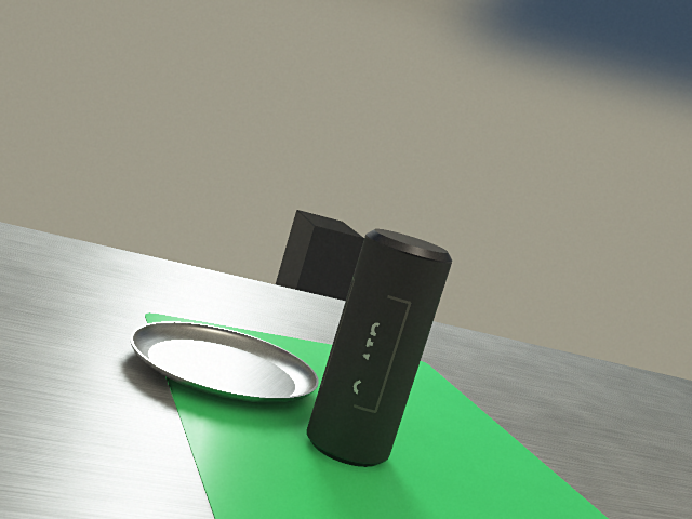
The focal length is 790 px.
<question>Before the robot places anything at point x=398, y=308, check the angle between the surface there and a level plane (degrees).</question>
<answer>around 90 degrees</answer>
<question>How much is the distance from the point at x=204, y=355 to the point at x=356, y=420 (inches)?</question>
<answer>around 6 in</answer>
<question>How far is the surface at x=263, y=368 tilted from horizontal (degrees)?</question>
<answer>around 0 degrees</answer>
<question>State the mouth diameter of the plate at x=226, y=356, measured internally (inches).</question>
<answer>around 5 in</answer>
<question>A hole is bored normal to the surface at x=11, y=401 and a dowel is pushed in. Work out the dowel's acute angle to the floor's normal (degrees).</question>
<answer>around 0 degrees</answer>
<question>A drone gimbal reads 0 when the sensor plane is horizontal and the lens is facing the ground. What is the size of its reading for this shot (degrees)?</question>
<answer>around 81 degrees</answer>
